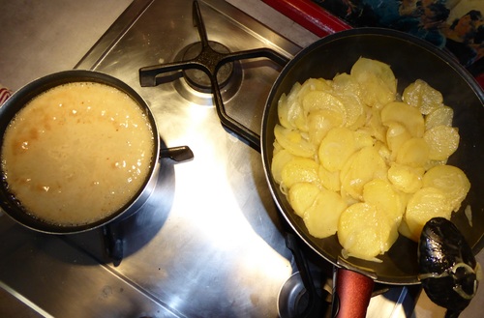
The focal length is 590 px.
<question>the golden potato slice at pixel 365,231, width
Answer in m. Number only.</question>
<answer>0.062</answer>
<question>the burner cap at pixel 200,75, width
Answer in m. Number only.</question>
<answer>0.063</answer>
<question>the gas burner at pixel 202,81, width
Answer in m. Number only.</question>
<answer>0.094</answer>
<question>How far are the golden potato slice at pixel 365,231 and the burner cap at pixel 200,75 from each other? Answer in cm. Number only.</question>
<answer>27.8</answer>
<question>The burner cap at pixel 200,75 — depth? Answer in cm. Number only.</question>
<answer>74.8</answer>
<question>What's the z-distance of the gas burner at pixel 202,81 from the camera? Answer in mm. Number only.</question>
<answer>745</answer>
